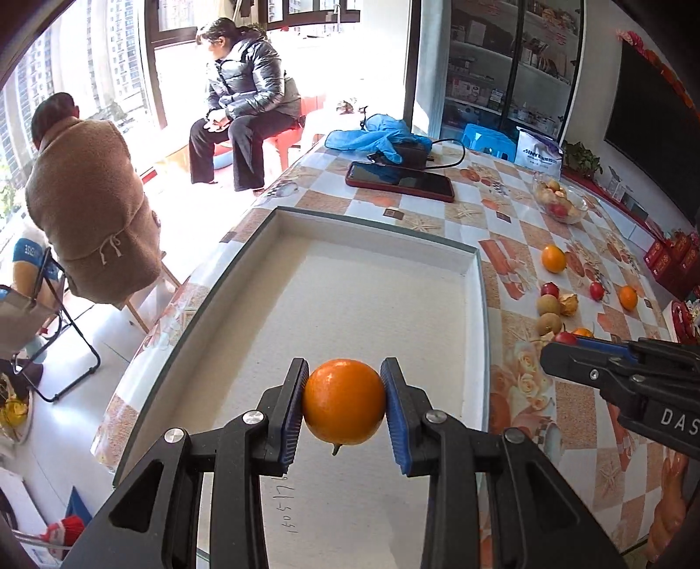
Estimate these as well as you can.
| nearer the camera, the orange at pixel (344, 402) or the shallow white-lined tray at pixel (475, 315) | orange |
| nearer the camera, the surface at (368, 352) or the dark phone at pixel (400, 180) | surface at (368, 352) |
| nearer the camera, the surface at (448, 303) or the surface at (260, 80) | surface at (448, 303) |
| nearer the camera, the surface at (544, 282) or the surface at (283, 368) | surface at (283, 368) |
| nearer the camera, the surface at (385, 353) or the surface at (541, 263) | surface at (385, 353) |
